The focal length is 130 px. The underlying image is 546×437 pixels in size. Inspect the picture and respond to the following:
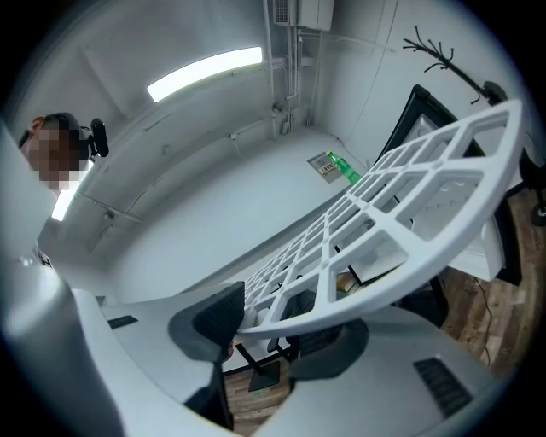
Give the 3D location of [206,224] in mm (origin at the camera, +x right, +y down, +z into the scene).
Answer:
(-927, 91, 1711)

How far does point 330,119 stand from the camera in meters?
1.888

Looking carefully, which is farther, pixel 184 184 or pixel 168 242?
pixel 184 184

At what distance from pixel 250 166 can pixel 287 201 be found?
0.852 m

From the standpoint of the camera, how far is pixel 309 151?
2.039m

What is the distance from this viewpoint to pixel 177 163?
1571 mm

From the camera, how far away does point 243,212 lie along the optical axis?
1.728 metres

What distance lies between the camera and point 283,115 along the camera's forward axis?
189.6cm

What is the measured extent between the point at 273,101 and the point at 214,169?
141.2cm

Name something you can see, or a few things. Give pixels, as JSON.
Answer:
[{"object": "shelf", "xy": [384, 235]}]

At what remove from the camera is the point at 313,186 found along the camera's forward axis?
180.0cm

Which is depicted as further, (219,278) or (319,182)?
(319,182)

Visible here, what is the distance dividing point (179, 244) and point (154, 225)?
72.4cm

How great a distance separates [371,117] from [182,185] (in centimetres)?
316.8

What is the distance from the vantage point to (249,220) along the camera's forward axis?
5.530ft

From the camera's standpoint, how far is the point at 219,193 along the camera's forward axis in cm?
186.7

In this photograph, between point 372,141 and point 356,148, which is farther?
point 356,148

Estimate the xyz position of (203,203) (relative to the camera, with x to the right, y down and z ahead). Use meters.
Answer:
(-1.037, -0.214, 1.827)
